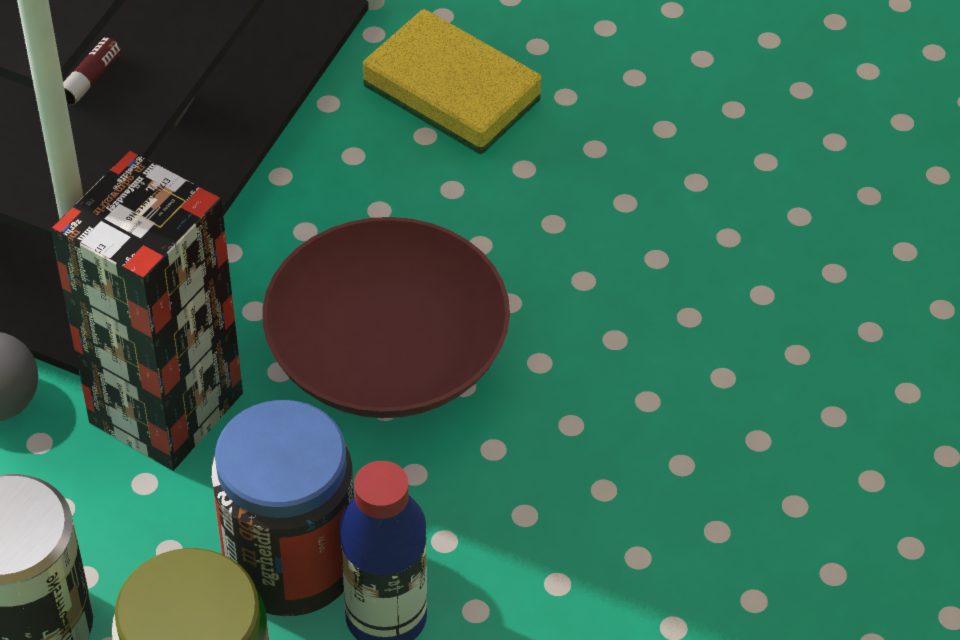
What's the depth of the bottle @ (x=384, y=556) in this frame? [m] Tell me briefly. About 1.4 m from the camera.
Kindly provide the distance between the bottle @ (x=384, y=556) and the sponge @ (x=452, y=81). [m] Tell me briefly. Just about 0.4 m.
Please determine whether the surface at (x=650, y=288) is closer to the camera than the box @ (x=150, y=308). Write 1 for yes and 0 for no. 0
